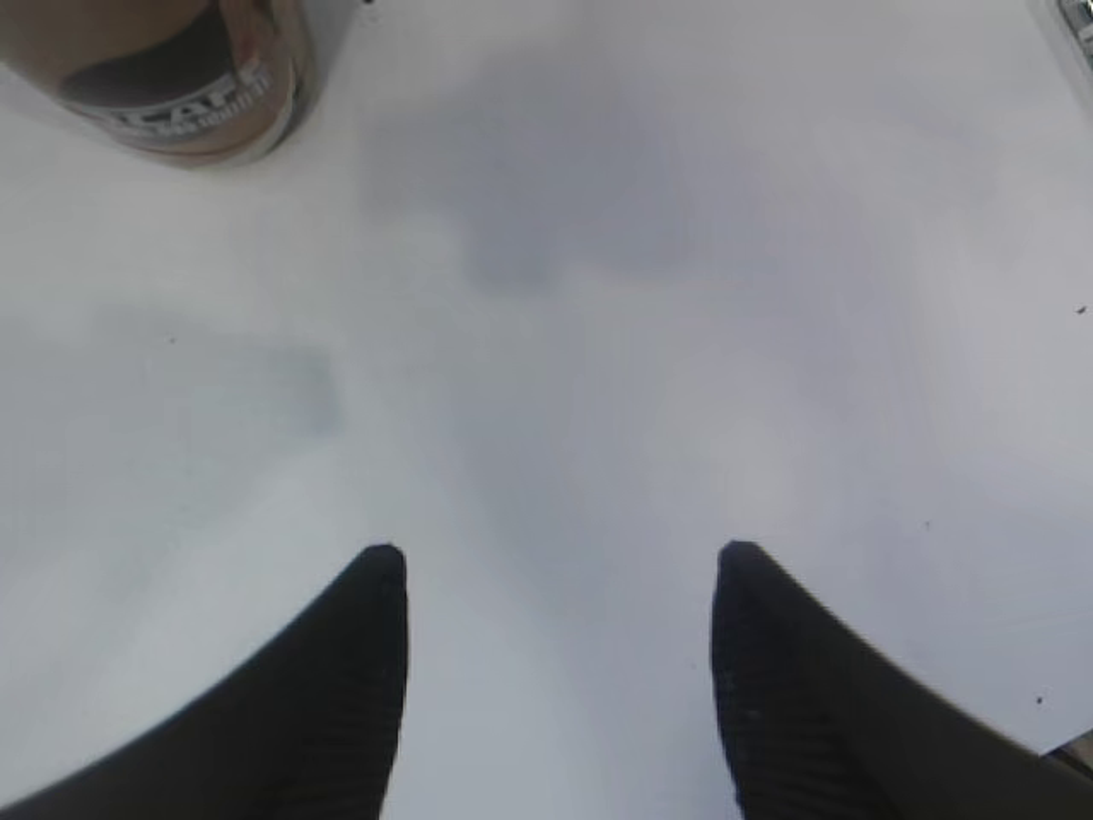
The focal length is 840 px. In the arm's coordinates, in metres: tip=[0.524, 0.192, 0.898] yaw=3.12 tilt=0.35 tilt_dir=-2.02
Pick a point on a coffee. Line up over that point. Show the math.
Coffee: pixel (173, 70)
Where the gripper would land: (492, 473)
Error right in the image ≈ -0.063 m
Error up in the image ≈ 0.086 m
Image right, in the arm's axes = (cos(yaw), sin(yaw)) = (cos(3.12), sin(3.12)) = (-1.000, 0.022)
Image up, in the arm's axes = (-sin(yaw), cos(yaw)) = (-0.022, -1.000)
Move = error right × image right + error up × image up = -0.063 × (-1.000, 0.022) + 0.086 × (-0.022, -1.000) = (0.061, -0.087) m
Target = tip + move = (0.524, 0.192) + (0.061, -0.087) = (0.585, 0.105) m
Length of the move = √(0.061² + (-0.087)²) = 0.106 m
Lined up before the move (within 0.02 m)? 0.106 ≥ 0.02, so no
